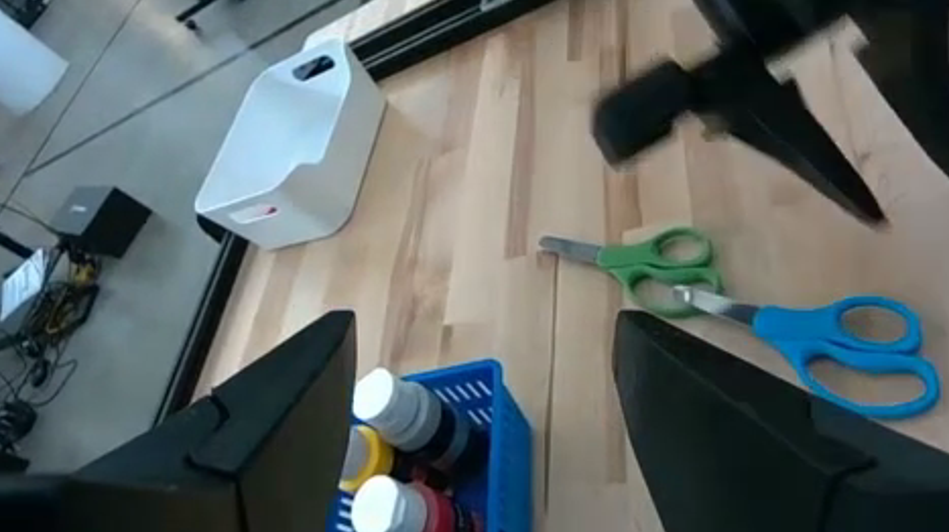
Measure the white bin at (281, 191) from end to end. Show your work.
True size ~ 21.1 cm
Opposite edges: (256, 242), (348, 50)
Size in pixels = sqrt((348 - 256)**2 + (242 - 50)**2) = 213 px
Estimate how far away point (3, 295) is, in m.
3.427
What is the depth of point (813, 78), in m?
0.398
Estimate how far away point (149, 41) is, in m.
5.103
